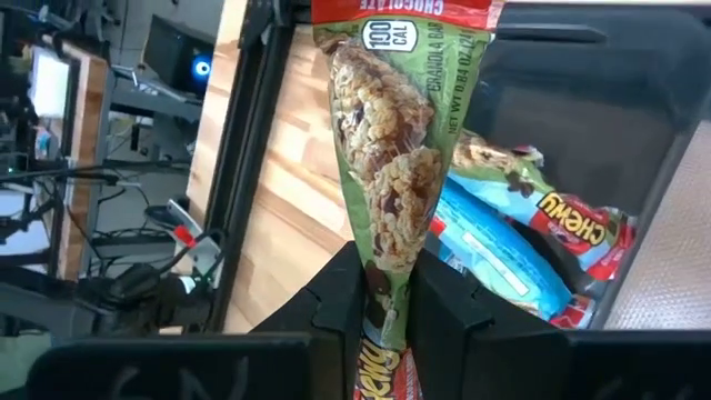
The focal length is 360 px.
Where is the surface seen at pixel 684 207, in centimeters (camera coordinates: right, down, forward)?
(16.4, 0.5, 17.6)

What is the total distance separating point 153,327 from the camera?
42.1 centimetres

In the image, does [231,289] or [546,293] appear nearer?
[546,293]

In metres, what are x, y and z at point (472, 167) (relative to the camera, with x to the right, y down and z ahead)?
(0.067, -0.016, 0.201)

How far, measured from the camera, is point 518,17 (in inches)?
6.53

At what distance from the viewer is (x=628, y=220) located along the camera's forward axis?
0.182m

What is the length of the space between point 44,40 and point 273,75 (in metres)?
1.533

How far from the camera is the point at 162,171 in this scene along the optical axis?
2.489m

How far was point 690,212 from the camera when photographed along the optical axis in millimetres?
175

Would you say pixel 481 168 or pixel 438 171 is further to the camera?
pixel 481 168

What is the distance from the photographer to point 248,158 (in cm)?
42.6

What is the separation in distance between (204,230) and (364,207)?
0.440m

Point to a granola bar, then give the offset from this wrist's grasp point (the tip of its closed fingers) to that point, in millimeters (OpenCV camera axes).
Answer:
(391,157), offset (-2, -27, -30)

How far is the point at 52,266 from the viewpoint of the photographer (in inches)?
52.35

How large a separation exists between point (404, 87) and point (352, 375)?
0.063 m

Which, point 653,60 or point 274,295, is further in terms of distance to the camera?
point 274,295

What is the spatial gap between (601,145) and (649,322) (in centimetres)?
9.6

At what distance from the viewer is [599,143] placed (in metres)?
0.200
